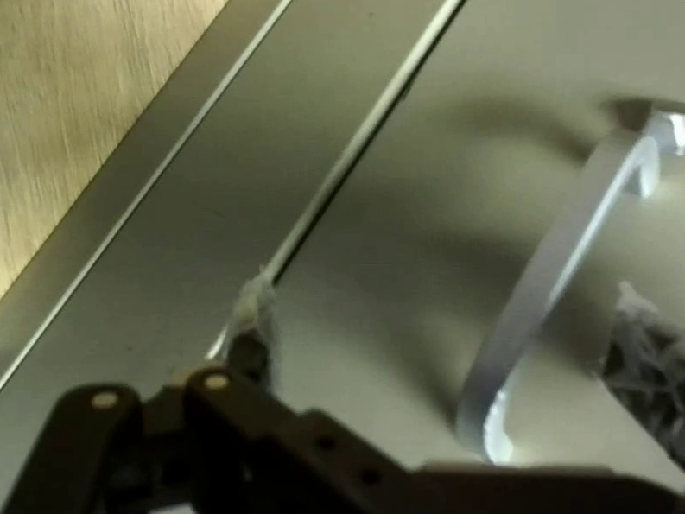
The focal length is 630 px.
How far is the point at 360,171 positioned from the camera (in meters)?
0.23

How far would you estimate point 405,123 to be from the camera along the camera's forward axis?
231 millimetres

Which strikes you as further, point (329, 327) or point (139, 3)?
point (139, 3)

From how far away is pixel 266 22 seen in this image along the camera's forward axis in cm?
29.6

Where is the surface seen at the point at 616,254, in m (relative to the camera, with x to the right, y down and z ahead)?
(0.079, -0.001, 0.188)

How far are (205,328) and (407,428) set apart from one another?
82mm

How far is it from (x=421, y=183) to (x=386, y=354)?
61mm

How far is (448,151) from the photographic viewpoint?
0.22 metres

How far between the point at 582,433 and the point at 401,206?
0.295 feet

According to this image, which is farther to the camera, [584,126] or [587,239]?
[584,126]

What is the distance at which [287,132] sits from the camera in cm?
25.2

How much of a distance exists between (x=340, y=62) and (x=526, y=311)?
0.485ft

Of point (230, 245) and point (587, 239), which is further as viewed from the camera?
point (230, 245)

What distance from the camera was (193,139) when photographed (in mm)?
278

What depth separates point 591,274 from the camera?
0.617 feet

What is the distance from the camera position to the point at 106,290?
0.26m

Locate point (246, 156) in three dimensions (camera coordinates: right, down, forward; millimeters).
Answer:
(-39, -41, 256)

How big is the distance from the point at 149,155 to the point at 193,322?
100 millimetres

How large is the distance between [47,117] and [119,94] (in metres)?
0.04

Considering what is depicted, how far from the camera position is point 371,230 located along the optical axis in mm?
216

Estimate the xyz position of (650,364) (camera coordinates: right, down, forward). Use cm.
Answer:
(6.9, 2.4, 14.6)

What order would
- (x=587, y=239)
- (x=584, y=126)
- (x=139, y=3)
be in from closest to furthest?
(x=587, y=239) < (x=584, y=126) < (x=139, y=3)

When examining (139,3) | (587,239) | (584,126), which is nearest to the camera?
(587,239)
